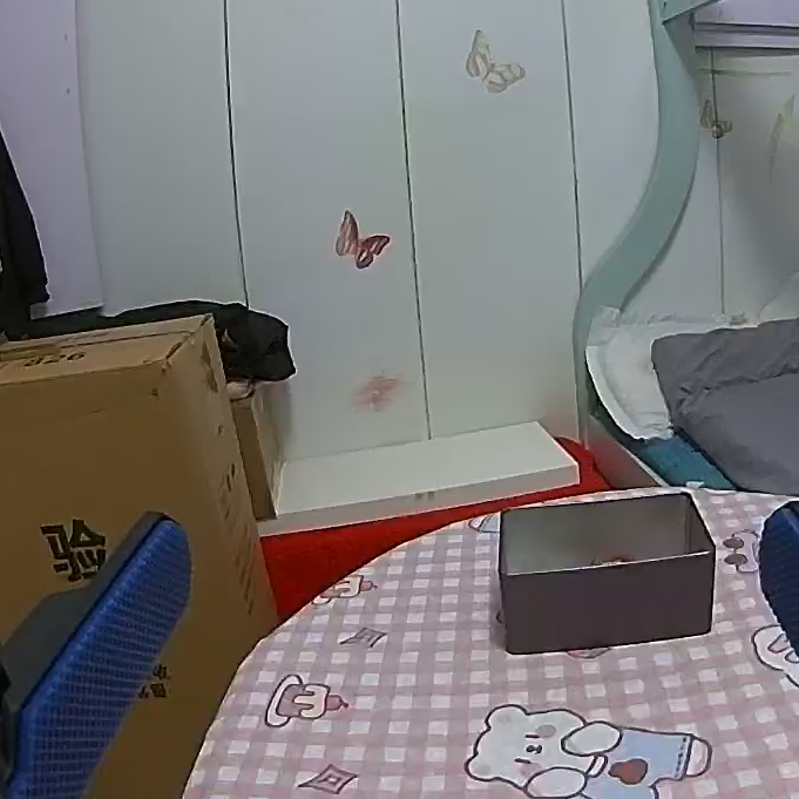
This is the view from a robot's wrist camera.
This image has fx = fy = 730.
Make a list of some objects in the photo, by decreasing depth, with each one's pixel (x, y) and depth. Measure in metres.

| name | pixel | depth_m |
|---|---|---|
| white pillow | [624, 379] | 1.602 |
| black jacket | [254, 345] | 1.348 |
| large cardboard box | [251, 403] | 1.318 |
| gray open box | [635, 569] | 0.427 |

